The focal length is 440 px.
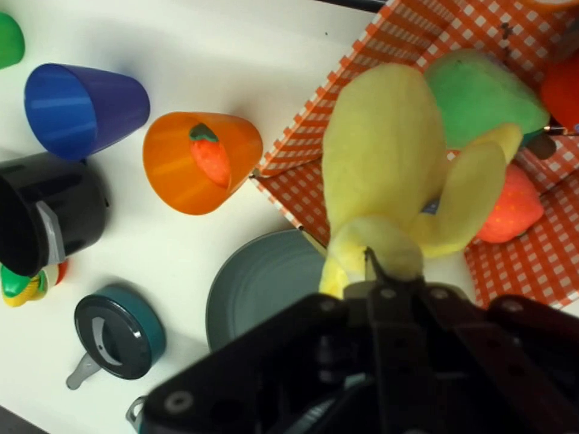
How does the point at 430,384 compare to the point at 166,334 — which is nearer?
the point at 430,384

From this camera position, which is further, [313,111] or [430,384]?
[313,111]

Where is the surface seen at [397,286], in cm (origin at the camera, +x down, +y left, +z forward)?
(2.1, -3.2, 13.1)

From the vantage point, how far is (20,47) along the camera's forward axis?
46.2 cm

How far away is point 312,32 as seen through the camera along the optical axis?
34.1cm

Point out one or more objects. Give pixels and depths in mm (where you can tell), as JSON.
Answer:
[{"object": "green plushie", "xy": [477, 99], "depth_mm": 253}, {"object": "banana-like plushie", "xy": [381, 144]}]

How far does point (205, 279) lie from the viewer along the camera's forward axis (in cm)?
47.5

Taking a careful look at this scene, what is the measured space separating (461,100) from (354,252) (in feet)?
0.493

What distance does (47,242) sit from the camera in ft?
1.362

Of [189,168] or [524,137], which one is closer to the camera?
[524,137]

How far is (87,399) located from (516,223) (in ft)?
2.056

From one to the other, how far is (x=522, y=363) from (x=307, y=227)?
0.202m

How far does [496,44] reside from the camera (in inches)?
11.35

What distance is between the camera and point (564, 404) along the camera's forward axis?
0.245ft

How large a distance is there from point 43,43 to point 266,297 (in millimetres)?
340

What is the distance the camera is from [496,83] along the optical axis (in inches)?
9.86

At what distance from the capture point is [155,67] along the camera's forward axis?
0.409 meters

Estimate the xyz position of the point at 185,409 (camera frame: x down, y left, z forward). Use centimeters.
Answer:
(3.7, 2.0, 8.5)
